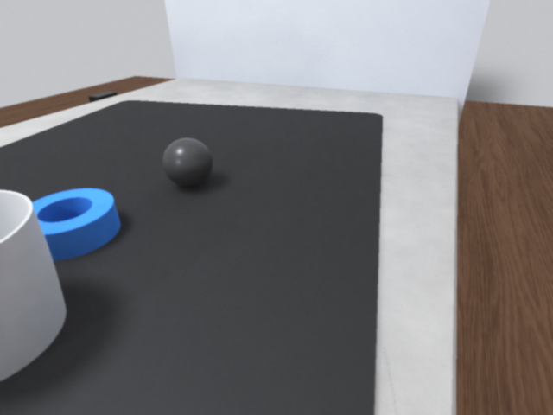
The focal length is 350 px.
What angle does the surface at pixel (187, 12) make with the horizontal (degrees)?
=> 90
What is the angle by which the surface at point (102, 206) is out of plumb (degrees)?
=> 90
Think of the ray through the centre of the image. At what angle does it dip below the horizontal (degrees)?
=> 30
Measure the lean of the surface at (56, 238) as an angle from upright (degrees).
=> 1
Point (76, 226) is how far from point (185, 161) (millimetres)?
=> 89
